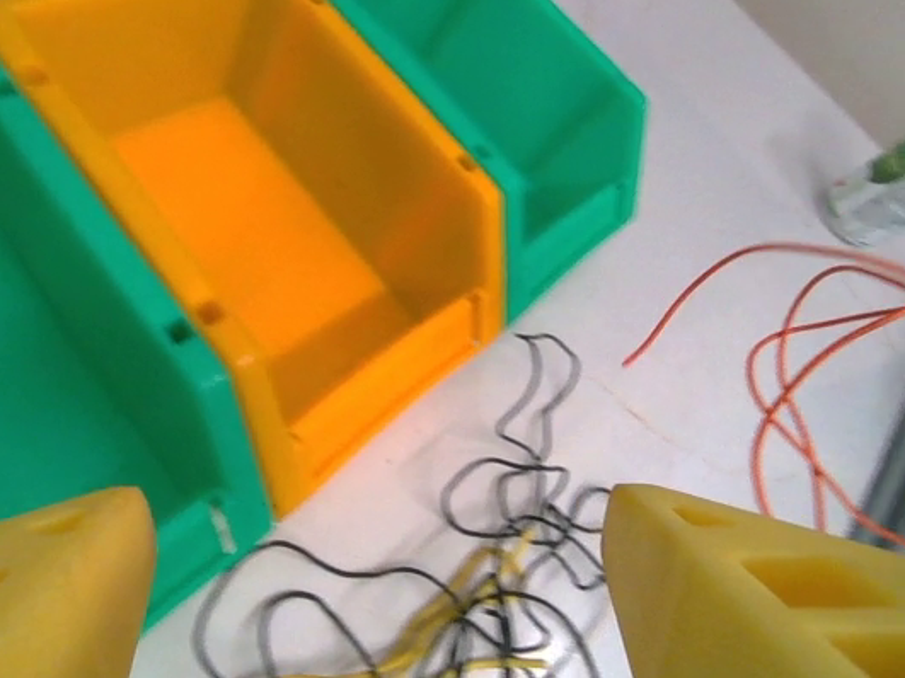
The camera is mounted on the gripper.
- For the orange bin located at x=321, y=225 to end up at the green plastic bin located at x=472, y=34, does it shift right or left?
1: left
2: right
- 2
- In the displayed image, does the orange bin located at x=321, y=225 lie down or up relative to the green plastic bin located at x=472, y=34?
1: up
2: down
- 2
